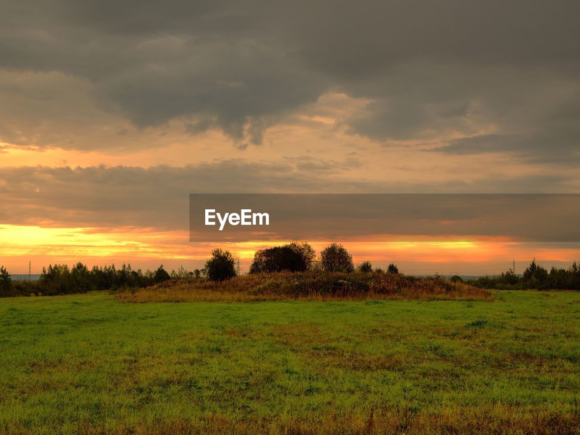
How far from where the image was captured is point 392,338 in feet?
59.8

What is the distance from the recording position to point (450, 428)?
26.7 feet

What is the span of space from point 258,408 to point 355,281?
124 ft

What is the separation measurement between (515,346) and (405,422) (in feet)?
34.5

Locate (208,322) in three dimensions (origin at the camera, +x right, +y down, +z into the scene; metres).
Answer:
(-4.79, 6.14, 24.30)

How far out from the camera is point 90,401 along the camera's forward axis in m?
10.2

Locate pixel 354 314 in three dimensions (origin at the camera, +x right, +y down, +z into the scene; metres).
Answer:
(4.21, 6.40, 27.40)

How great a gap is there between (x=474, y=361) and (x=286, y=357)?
6.42 m

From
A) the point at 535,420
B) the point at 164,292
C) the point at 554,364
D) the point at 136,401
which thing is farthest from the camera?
the point at 164,292

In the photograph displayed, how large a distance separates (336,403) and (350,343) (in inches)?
306

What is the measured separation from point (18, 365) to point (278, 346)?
30.1 ft

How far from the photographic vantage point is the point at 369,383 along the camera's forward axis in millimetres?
11509

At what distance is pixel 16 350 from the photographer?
16621 millimetres

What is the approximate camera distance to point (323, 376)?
12259mm

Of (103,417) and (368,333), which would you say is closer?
(103,417)

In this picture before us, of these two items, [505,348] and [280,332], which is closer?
[505,348]

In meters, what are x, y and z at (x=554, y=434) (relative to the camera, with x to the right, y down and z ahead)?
(4.96, 4.08, 7.84)

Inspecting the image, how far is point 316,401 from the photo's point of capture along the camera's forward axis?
9.91 metres

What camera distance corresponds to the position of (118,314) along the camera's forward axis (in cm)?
2936

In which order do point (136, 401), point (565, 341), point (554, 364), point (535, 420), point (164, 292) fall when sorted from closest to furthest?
point (535, 420) → point (136, 401) → point (554, 364) → point (565, 341) → point (164, 292)

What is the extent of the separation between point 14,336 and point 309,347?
47.5ft

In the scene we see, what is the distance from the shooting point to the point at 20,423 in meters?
8.73

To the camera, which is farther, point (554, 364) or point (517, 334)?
point (517, 334)
